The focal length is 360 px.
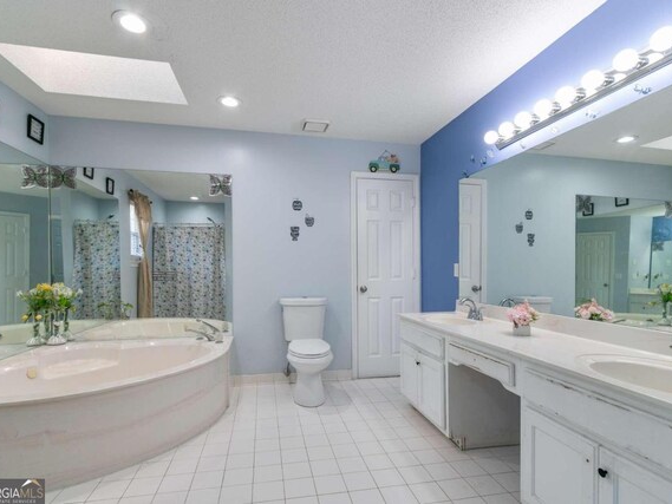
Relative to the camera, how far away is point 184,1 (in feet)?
5.67

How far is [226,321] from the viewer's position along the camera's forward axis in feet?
11.1

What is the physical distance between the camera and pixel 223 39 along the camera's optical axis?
6.61ft

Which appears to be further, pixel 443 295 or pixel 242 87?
pixel 443 295

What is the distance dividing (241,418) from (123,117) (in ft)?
8.73

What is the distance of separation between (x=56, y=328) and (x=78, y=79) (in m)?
1.88

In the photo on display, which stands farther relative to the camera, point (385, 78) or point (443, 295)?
point (443, 295)

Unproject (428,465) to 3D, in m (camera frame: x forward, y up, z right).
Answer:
(2.06, -1.23, 0.53)

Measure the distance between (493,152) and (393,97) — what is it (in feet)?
2.76

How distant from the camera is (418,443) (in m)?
2.32

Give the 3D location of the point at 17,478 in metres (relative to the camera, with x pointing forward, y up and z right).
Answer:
(1.84, -1.12, -1.58)

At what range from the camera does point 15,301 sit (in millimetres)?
2603

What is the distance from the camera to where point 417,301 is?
3.71 m

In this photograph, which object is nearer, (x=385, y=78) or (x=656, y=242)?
(x=656, y=242)

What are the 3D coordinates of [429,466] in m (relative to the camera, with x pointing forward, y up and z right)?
(2.05, -1.23, 0.54)

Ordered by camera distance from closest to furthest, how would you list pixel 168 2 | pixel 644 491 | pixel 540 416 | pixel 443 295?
pixel 644 491 → pixel 540 416 → pixel 168 2 → pixel 443 295

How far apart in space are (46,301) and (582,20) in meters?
3.89

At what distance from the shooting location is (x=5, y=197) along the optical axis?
8.39 feet

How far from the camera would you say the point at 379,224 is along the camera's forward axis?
12.0 ft

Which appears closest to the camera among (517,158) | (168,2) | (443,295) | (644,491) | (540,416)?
(644,491)

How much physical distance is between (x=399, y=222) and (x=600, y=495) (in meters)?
2.77

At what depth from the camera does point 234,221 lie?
339 cm

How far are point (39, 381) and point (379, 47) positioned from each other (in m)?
3.12
